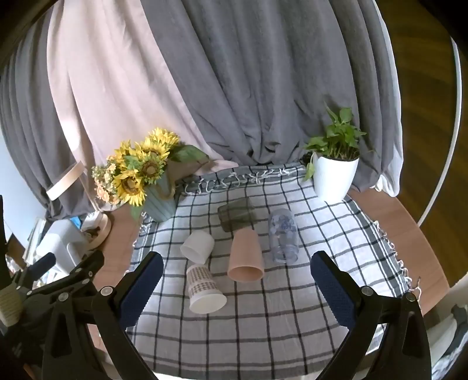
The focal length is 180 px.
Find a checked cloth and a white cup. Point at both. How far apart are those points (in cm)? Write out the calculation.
Checked cloth: at (277, 327), depth ≈ 27.9 cm
White cup: at (199, 244), depth ≈ 39.9 cm
Gap in the image plane ≈ 21.9 cm
Depth gap = 39.9 - 27.9 = 12.0 cm
Total distance = √(gap in the image plane² + depth gap²) = √(21.9² + 12.0²) = 25.0 cm
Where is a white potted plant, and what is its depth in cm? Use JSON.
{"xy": [332, 165], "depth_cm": 41.3}
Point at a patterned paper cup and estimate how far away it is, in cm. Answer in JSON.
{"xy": [207, 298], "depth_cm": 29.6}
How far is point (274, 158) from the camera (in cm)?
62.0
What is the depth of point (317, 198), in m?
0.527
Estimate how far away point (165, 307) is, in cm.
34.0
